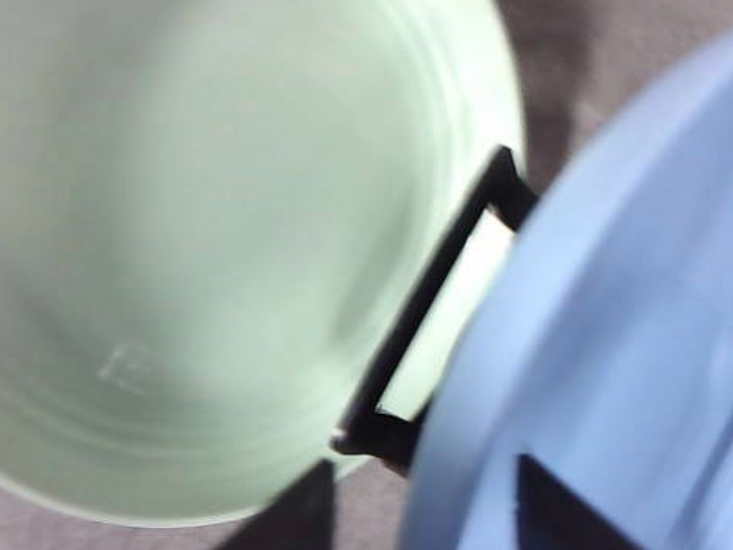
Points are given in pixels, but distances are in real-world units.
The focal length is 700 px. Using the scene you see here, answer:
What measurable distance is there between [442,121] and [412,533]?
175 millimetres

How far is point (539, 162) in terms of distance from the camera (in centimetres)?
28.7

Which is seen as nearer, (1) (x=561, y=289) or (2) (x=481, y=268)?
(1) (x=561, y=289)

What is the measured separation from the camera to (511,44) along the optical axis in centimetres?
30.1

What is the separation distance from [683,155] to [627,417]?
0.224 ft

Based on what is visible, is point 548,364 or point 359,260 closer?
point 548,364

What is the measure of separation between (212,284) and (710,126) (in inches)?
6.00

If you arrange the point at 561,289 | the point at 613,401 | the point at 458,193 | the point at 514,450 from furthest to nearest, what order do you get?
the point at 458,193
the point at 613,401
the point at 514,450
the point at 561,289

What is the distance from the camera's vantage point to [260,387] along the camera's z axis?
0.241 metres

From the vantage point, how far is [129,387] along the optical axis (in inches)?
8.57

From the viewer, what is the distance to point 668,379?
17.8 cm

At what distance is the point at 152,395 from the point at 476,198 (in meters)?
0.116

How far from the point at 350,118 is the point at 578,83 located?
4.24 inches

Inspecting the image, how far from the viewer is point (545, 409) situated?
0.464 ft

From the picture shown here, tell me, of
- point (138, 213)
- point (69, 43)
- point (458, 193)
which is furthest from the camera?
point (458, 193)

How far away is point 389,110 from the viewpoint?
9.68 inches

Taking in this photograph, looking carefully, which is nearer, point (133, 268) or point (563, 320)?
point (563, 320)

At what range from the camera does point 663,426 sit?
0.606 ft

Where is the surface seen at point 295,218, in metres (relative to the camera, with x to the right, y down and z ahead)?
(-0.024, -0.019, 0.239)

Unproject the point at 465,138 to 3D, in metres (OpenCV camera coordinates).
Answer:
(0.035, -0.048, 0.249)

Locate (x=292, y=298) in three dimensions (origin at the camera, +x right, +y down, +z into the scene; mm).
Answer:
(-25, 8, 245)

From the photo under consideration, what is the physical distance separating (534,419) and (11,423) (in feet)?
0.447

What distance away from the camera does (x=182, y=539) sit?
0.290 metres
